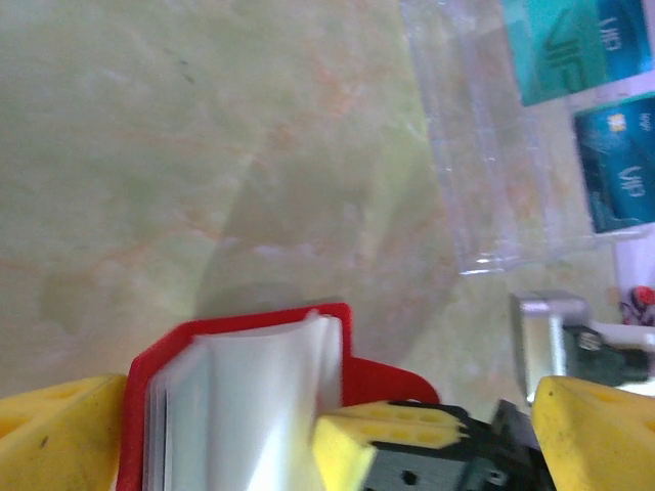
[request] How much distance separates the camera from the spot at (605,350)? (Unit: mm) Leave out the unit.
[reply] 138
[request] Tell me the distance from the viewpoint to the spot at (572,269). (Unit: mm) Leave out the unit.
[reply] 452
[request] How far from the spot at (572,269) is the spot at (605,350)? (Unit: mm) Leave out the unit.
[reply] 362
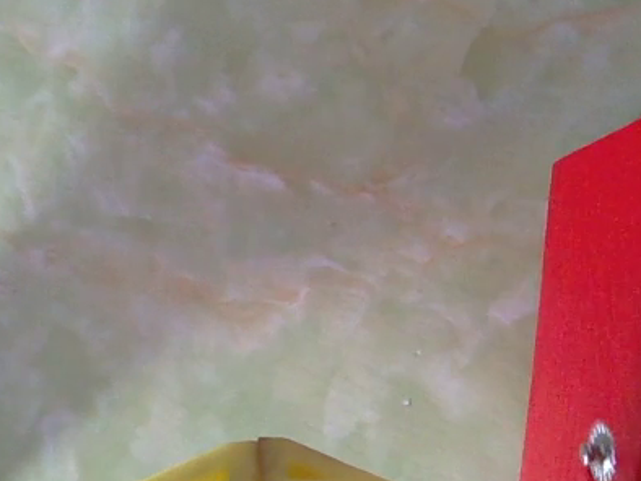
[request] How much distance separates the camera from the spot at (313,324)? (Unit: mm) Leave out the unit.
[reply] 191
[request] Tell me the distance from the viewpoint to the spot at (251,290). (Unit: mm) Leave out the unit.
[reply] 200
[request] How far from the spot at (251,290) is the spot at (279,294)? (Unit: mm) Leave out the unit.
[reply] 10
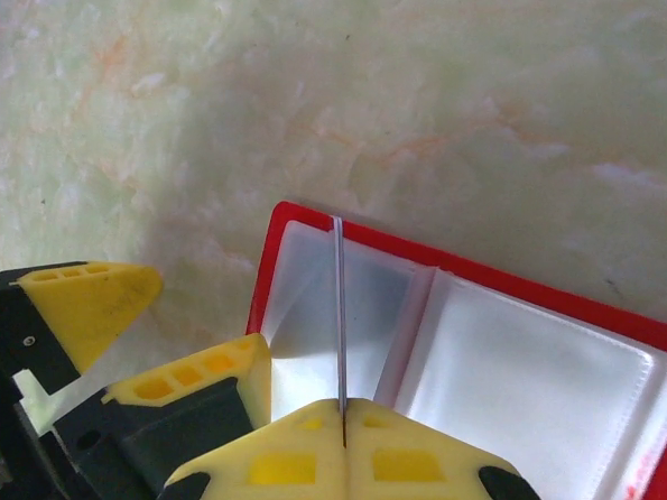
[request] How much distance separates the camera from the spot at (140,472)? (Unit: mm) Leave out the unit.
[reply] 120
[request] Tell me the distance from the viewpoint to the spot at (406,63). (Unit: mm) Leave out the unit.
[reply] 158
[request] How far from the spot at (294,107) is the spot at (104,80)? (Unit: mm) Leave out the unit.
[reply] 158
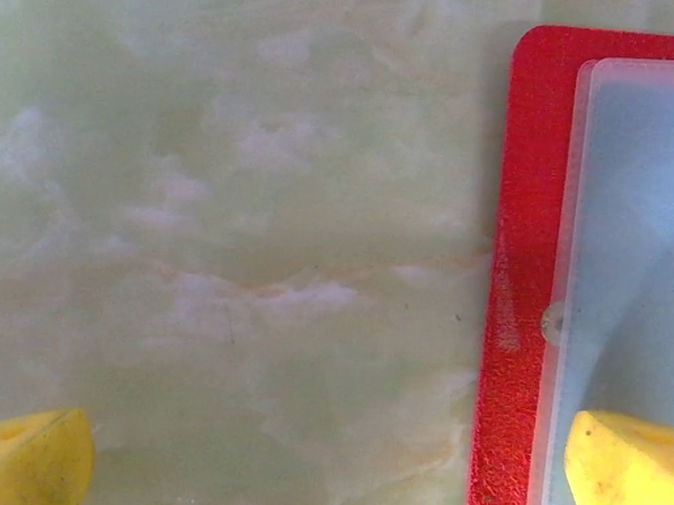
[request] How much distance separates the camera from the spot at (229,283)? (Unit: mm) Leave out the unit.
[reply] 99
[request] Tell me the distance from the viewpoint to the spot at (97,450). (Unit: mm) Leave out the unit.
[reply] 98
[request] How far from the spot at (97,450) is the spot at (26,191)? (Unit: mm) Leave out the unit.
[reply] 52
